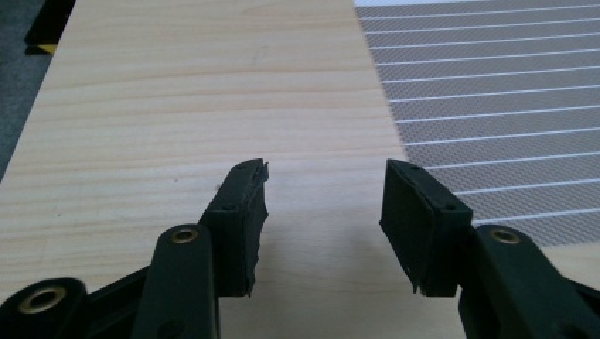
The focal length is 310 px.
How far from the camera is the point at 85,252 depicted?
4.54 inches

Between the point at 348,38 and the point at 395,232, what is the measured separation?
0.125 meters

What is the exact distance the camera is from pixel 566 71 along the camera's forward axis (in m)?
0.163

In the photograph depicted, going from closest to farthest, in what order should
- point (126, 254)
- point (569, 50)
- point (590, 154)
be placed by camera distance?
point (126, 254), point (590, 154), point (569, 50)

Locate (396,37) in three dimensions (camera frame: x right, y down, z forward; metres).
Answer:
(0.055, -0.076, 0.175)

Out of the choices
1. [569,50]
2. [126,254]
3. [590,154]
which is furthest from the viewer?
[569,50]

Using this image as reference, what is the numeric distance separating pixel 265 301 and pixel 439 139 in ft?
0.337

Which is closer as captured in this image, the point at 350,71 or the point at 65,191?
the point at 65,191

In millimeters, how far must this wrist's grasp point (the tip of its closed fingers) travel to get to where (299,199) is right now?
17

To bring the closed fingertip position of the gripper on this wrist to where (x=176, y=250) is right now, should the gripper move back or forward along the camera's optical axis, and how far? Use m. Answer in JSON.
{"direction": "back", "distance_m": 0.050}

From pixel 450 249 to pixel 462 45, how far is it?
144 millimetres

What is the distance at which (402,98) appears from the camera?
0.501 ft

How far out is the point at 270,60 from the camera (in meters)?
0.166

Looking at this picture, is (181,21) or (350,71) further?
(181,21)

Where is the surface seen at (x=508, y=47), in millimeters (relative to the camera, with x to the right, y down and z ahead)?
(118, -69, 172)

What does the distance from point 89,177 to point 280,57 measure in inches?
4.28

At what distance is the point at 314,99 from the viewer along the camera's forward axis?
152mm

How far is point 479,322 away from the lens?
65mm

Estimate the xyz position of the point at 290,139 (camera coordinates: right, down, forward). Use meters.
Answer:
(-0.004, -0.014, 0.141)

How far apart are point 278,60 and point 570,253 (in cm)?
15.5

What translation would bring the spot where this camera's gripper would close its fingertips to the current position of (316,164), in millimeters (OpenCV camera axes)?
(-3, -10, 20)

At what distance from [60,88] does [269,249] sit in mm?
139

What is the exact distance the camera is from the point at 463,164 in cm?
13.4

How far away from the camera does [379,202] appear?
0.125m

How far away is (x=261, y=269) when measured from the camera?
0.112 meters

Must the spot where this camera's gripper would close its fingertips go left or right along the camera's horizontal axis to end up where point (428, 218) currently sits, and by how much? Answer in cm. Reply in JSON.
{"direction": "right", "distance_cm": 2.1}

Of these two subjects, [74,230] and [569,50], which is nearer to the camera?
[74,230]
